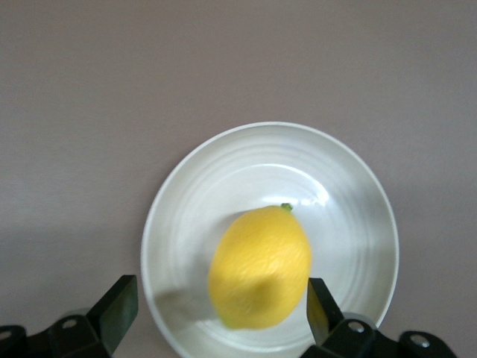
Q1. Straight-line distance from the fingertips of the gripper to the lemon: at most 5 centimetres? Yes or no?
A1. Yes

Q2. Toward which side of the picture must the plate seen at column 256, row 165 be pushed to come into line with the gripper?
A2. Left

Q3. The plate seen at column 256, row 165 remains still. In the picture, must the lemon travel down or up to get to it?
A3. Up

